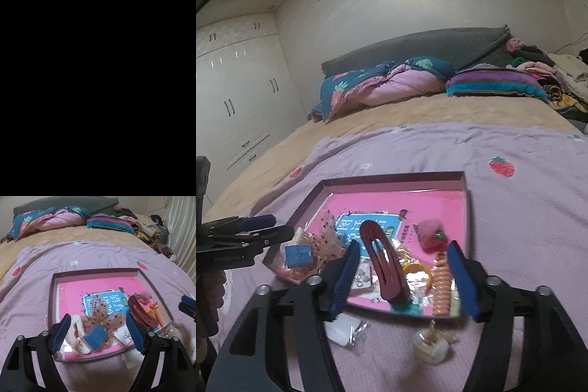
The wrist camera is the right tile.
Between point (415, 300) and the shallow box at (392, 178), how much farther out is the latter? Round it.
6 in
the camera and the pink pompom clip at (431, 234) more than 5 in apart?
yes
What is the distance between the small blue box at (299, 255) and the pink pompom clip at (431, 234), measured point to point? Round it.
7 in
